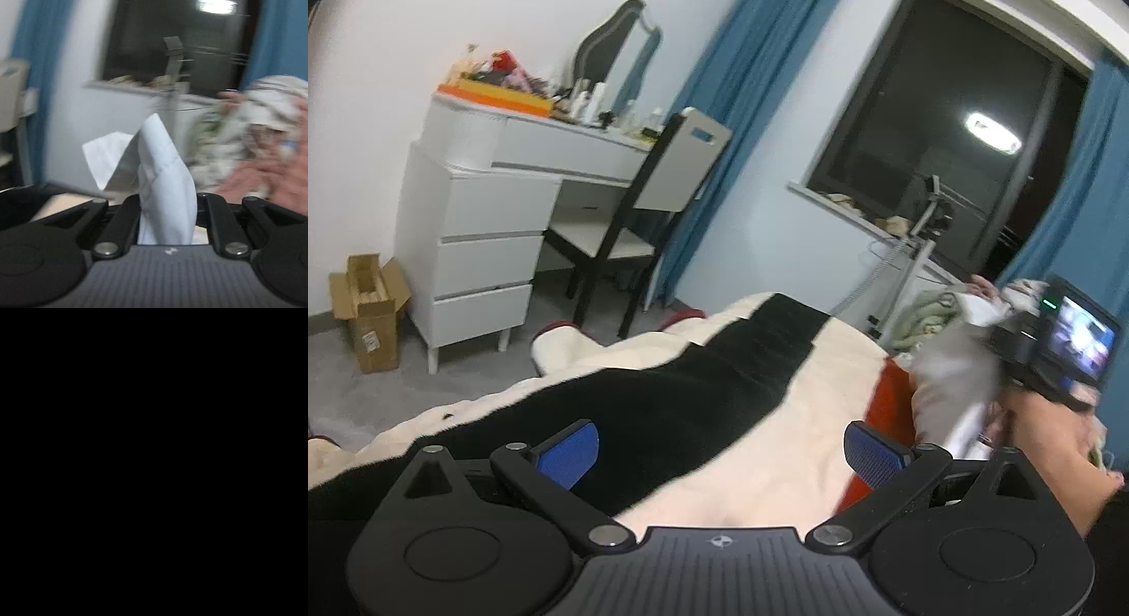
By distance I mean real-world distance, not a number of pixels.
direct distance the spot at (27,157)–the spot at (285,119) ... 1.6 m.
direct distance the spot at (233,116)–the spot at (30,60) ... 1.4 m.
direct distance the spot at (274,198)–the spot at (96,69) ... 1.3 m.
